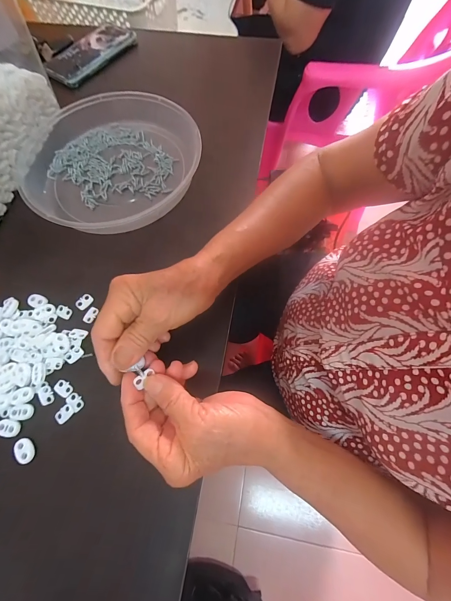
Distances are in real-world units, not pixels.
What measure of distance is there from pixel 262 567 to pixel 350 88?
4.779 feet

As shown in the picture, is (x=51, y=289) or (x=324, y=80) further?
(x=324, y=80)

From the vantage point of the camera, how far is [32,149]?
39.2 centimetres

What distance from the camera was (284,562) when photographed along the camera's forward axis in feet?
3.141

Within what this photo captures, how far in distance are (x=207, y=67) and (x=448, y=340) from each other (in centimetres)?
64.9

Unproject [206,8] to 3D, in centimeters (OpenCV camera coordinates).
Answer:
(-5.2, -79.5, 73.8)

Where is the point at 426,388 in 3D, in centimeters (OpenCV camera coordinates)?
(14.0, 6.1, 18.8)

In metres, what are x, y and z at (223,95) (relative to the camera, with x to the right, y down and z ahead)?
(-0.003, -0.445, 0.588)

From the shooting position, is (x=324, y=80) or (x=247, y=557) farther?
(x=247, y=557)

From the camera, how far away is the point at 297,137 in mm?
905

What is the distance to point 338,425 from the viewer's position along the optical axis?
0.300 m

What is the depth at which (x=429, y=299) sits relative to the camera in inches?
7.28

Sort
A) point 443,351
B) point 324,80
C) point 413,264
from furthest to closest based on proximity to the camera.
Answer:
point 324,80 > point 413,264 > point 443,351

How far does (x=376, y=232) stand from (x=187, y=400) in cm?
21.7

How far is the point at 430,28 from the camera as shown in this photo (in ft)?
2.649

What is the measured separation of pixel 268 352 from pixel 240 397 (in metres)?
0.355

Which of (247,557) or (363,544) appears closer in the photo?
(363,544)

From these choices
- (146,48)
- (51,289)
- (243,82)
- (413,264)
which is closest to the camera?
(413,264)

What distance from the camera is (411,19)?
824mm

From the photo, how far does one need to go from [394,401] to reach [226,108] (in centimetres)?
66.0

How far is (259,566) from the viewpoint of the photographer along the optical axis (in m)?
0.914

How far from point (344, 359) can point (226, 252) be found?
15.0cm

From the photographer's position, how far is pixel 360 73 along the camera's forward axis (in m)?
0.644
